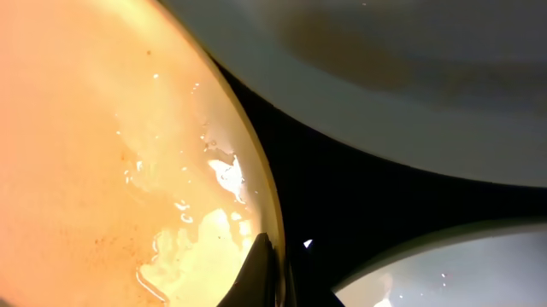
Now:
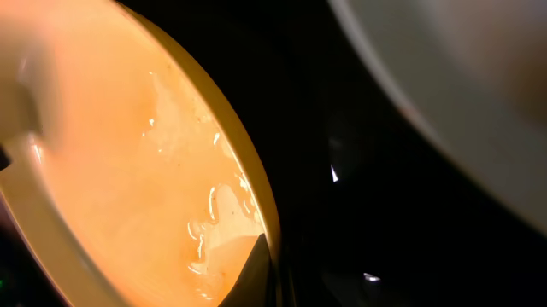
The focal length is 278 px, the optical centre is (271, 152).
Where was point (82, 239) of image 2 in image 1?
out of view
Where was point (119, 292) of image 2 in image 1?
out of view
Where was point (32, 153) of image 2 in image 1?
out of view
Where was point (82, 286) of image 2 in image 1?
out of view
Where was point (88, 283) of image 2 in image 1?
out of view
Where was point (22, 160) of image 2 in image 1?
out of view
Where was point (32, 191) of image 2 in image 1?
out of view
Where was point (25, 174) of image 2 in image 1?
out of view
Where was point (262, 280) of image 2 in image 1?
on the gripper
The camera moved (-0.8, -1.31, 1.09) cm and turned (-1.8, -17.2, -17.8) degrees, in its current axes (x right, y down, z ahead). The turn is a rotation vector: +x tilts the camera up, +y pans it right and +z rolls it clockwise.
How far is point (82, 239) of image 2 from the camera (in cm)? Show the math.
In image 1: out of view, so can't triangulate
Estimated depth ≈ 17.3 cm
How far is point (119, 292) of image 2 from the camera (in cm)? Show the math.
In image 1: out of view, so can't triangulate
Estimated depth ≈ 16.8 cm
